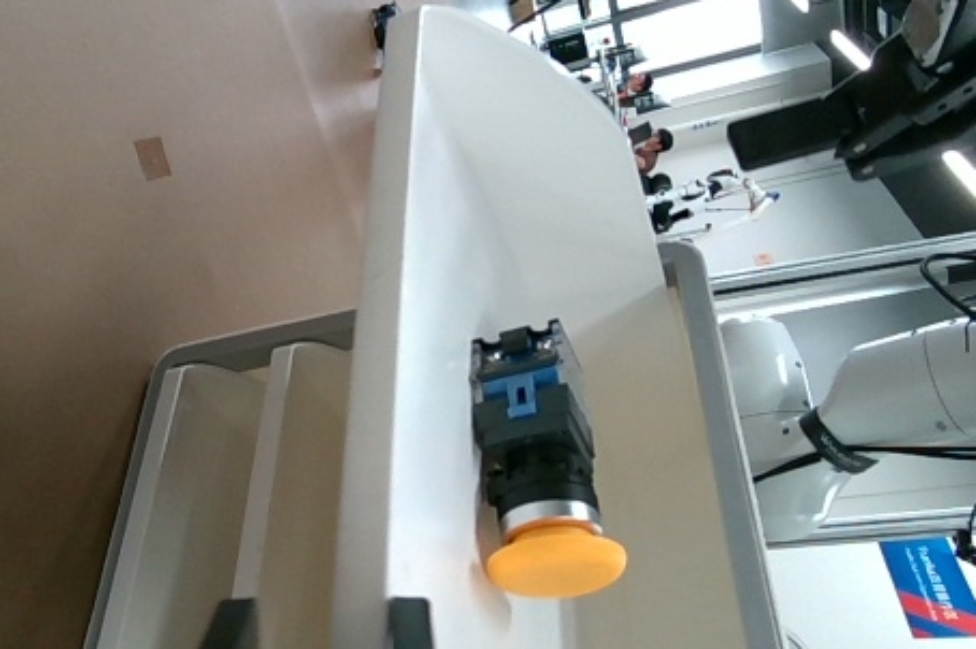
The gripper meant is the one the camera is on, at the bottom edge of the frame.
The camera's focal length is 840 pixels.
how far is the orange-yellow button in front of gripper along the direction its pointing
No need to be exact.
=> Close to 3 in.
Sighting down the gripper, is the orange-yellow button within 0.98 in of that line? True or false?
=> False
